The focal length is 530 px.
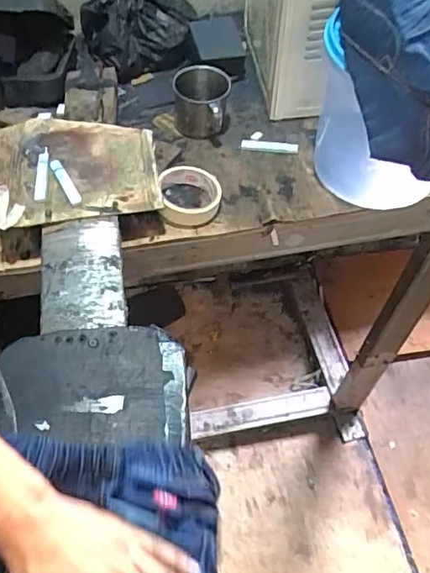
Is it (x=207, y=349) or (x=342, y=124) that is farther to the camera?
(x=207, y=349)

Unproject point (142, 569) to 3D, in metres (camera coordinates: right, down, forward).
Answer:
(-0.060, 0.230, 0.427)

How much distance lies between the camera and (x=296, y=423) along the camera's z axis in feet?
4.627

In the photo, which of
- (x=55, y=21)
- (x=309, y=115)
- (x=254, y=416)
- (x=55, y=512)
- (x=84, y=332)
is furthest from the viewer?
(x=254, y=416)

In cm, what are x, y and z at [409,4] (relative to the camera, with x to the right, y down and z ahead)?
(19.0, -27.9, 55.7)

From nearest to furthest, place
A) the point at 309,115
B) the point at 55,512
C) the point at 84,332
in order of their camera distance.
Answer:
1. the point at 55,512
2. the point at 84,332
3. the point at 309,115

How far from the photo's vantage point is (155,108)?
85.4cm

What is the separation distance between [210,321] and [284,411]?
0.314 metres

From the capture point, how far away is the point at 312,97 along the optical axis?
0.805 meters

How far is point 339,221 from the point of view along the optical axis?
2.493 feet

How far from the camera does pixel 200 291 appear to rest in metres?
1.548

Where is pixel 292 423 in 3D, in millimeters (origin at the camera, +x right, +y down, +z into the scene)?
(197, 355, 1409)

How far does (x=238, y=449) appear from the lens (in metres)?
1.362

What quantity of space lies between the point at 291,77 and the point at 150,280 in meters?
0.827

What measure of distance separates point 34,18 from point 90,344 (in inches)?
19.25

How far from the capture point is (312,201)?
74.6cm

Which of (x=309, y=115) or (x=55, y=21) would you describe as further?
(x=309, y=115)

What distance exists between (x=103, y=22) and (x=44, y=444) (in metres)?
0.676

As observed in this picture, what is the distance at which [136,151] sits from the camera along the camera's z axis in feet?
2.312

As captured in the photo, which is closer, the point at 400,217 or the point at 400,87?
the point at 400,87

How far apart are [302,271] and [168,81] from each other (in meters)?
0.789

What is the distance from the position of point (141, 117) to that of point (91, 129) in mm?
142

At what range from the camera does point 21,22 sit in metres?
0.736
